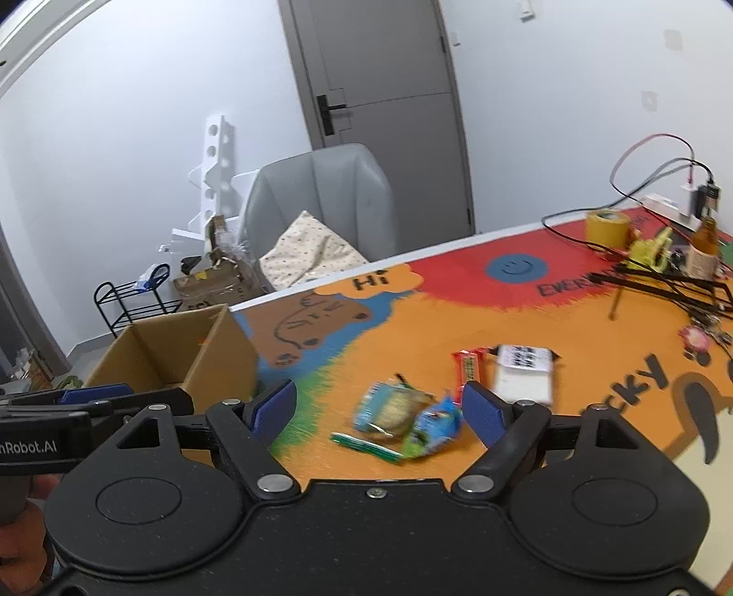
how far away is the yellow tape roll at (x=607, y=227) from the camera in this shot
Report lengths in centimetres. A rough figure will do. 44 cm.
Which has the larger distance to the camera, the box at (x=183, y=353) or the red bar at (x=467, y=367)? The box.
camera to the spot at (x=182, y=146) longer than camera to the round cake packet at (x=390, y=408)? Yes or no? Yes.
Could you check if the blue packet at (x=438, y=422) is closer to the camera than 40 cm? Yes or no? Yes.
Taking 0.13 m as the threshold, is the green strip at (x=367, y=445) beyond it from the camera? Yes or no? Yes.
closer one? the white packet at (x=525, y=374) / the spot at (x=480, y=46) The white packet at (x=525, y=374).
